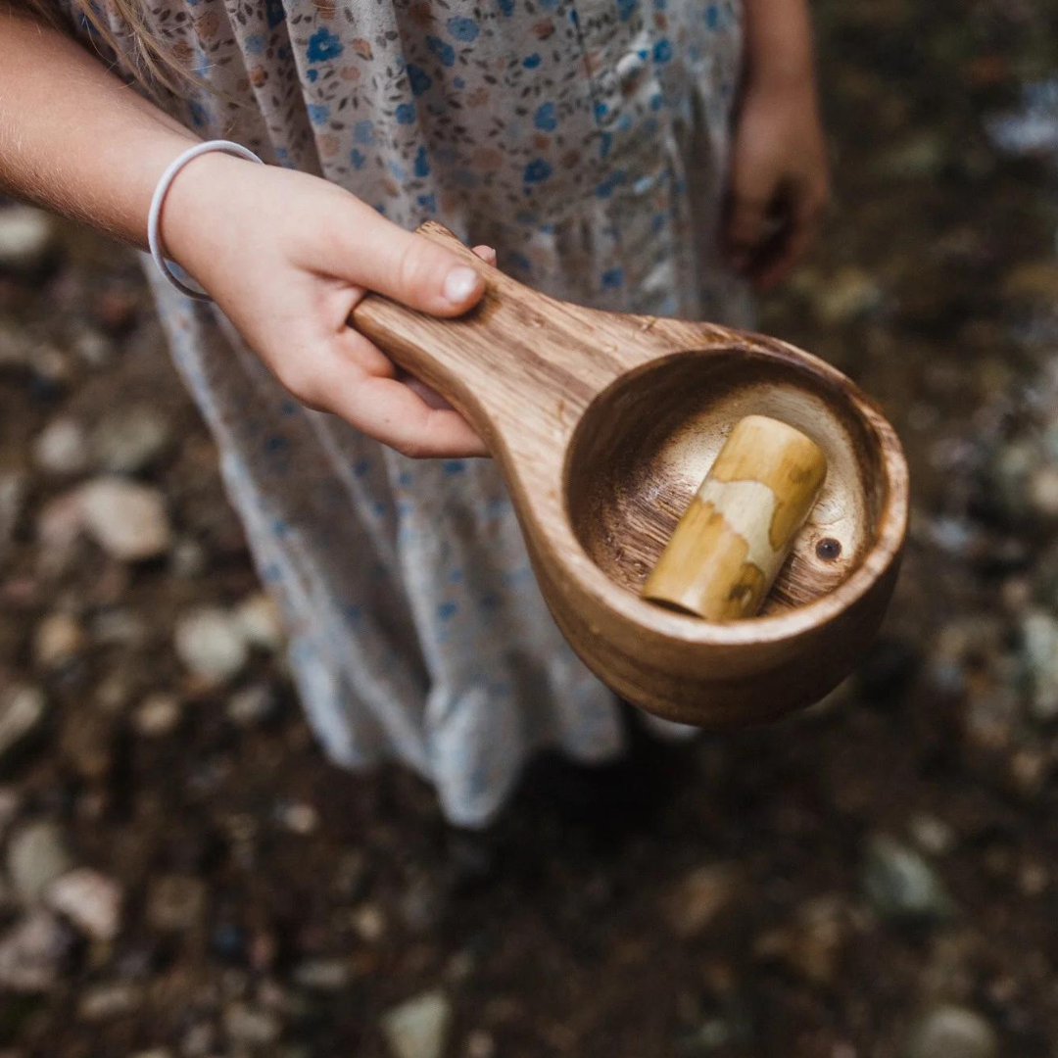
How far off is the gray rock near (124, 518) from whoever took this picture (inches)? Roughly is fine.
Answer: Roughly 41in.
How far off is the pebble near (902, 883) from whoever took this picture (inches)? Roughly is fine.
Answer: Roughly 33in.
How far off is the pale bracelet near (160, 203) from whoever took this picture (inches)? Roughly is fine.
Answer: Roughly 19in.
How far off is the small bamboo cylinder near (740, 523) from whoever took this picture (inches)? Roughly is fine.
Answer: Roughly 19in.
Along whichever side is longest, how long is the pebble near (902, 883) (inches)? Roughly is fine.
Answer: Roughly 2in.
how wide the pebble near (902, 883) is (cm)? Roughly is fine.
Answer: Roughly 4cm.
